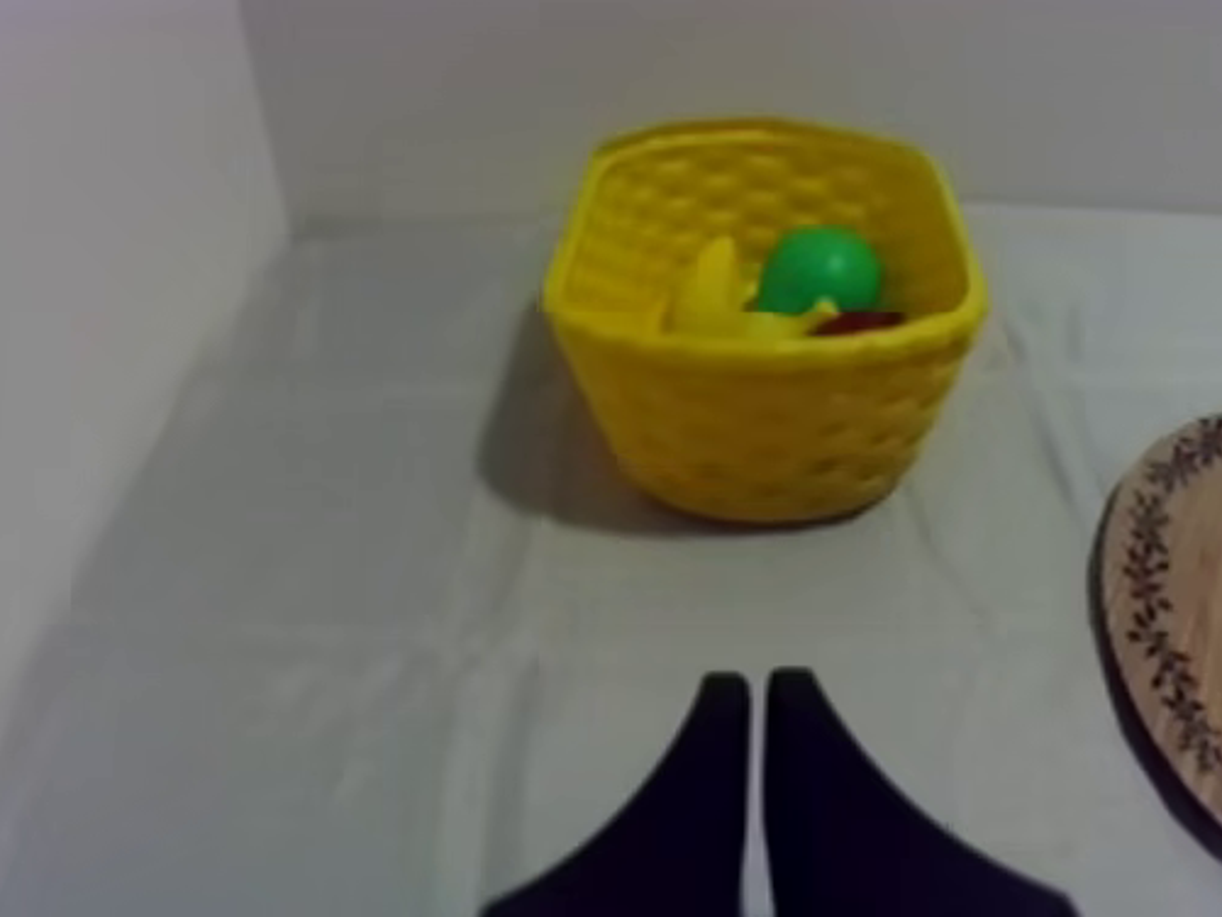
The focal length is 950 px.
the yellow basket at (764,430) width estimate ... 173 millimetres
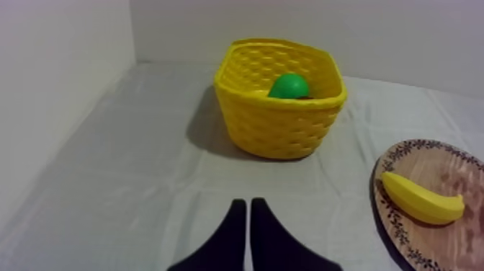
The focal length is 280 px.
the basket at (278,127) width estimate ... 166 millimetres
